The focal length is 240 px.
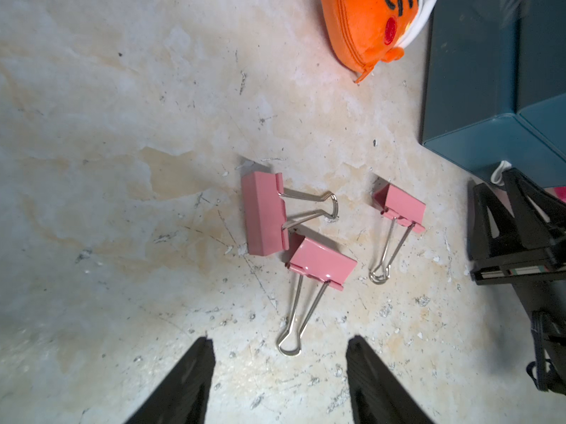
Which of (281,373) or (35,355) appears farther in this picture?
(281,373)

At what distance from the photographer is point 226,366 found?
0.502 feet

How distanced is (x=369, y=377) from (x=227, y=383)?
0.118 metres

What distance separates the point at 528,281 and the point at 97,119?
367mm

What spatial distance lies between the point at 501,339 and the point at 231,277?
0.368m

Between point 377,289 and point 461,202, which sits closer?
point 377,289

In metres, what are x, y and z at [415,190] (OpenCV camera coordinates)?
(0.138, -0.021, 0.246)

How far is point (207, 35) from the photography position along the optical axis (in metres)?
0.161

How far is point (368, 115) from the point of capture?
22.2 centimetres

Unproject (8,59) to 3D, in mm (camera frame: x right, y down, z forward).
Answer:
(-136, -71, 118)

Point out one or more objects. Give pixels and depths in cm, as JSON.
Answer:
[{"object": "table", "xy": [102, 184], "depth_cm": 13.1}]

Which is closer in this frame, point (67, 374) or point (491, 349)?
point (67, 374)

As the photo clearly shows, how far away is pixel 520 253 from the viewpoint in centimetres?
22.2

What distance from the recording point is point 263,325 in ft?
0.542

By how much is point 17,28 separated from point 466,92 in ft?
1.009

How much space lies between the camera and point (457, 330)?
263 millimetres

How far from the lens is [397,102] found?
9.49 inches

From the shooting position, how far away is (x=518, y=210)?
22.4cm
